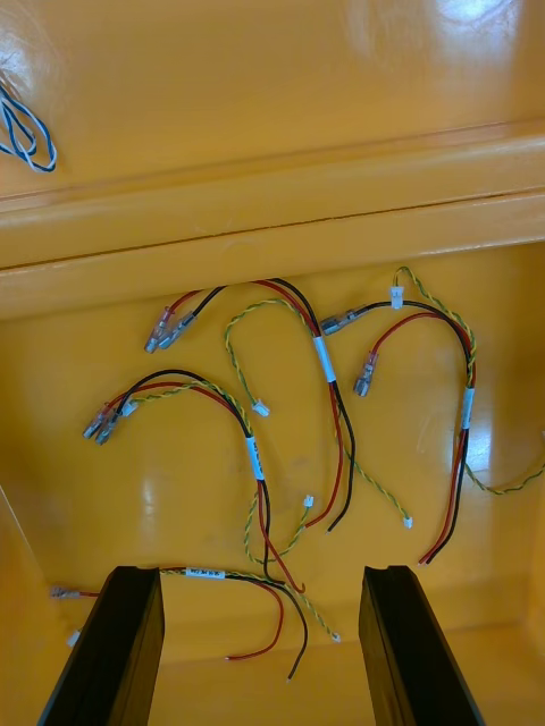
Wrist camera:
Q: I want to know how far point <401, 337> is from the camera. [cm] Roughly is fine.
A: 21cm
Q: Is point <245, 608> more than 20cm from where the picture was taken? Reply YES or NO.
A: YES
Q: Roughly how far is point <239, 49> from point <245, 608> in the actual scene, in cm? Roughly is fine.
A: 30cm
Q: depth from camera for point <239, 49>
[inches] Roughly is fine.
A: 6in
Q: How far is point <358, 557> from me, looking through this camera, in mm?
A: 271mm
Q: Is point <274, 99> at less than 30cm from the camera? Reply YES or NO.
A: YES
